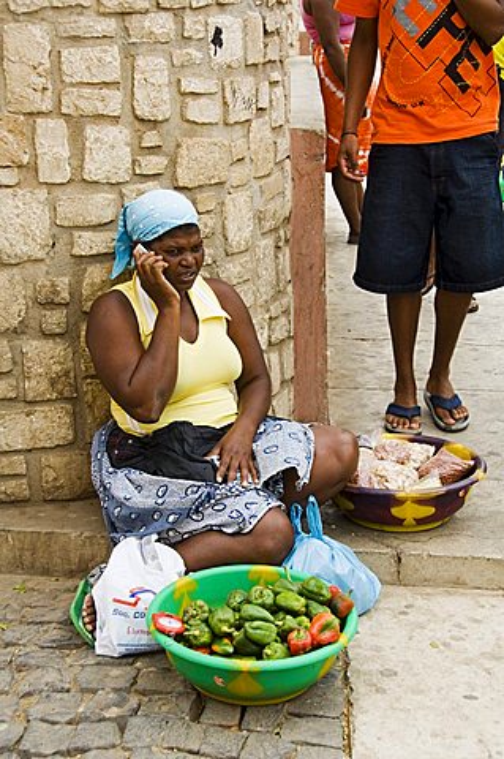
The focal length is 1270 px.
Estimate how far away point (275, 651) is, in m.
3.104
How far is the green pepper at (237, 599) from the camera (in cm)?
329.9
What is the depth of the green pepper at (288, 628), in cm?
318.0
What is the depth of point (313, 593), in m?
3.326
